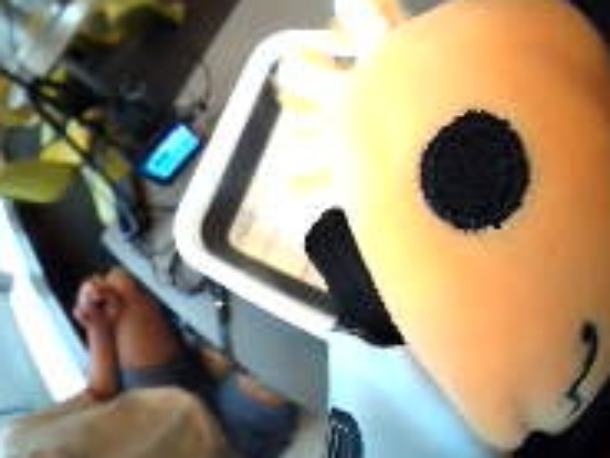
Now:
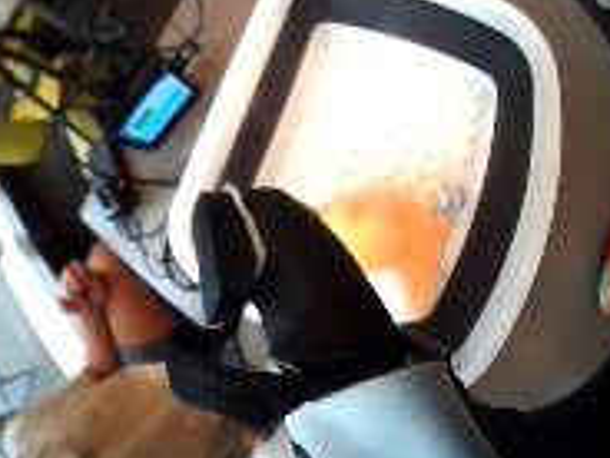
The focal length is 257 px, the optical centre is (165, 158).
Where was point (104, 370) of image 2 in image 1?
[105, 391]
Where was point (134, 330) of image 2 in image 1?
[139, 353]
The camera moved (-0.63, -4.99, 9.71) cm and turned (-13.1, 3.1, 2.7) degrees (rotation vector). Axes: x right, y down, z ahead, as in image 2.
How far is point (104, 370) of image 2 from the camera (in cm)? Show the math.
In image 1: (105, 391)
Lens distortion: too large to triangulate
Estimated depth ≈ 47.2 cm
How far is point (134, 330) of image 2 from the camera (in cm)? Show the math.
In image 1: (139, 353)
Lens distortion: too large to triangulate
Estimated depth ≈ 47.8 cm
